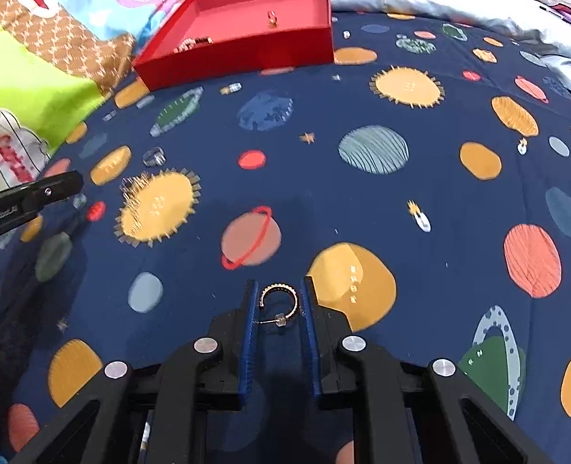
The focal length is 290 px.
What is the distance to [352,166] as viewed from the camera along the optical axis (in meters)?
0.190

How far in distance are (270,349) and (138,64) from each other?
343mm

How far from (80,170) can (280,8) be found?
14.50 inches

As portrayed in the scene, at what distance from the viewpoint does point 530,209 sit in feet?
0.474

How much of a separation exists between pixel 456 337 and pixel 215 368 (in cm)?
11.2

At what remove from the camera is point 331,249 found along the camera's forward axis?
15.9 cm

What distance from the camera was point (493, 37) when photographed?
0.996 ft

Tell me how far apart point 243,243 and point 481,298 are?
13.6cm

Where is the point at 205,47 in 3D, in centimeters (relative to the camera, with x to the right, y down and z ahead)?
(-8.6, -19.7, 26.4)

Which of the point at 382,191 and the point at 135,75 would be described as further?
the point at 135,75

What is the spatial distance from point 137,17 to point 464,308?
2.145 feet

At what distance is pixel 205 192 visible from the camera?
199mm

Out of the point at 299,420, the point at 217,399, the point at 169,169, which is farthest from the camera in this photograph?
the point at 169,169

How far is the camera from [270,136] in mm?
221

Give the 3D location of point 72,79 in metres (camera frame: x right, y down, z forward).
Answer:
(-0.333, -0.233, 0.322)

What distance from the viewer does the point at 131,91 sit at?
0.334 meters

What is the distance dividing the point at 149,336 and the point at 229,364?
10.0 centimetres

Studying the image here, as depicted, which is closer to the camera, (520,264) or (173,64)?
(520,264)

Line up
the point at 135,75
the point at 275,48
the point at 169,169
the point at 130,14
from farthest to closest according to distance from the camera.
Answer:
the point at 130,14
the point at 135,75
the point at 275,48
the point at 169,169

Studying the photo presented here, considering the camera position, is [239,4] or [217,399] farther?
[239,4]

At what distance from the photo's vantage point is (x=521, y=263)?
129 mm

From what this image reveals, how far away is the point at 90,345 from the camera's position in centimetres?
14.6

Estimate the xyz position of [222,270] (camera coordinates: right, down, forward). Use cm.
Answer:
(-3.6, 2.2, 16.3)
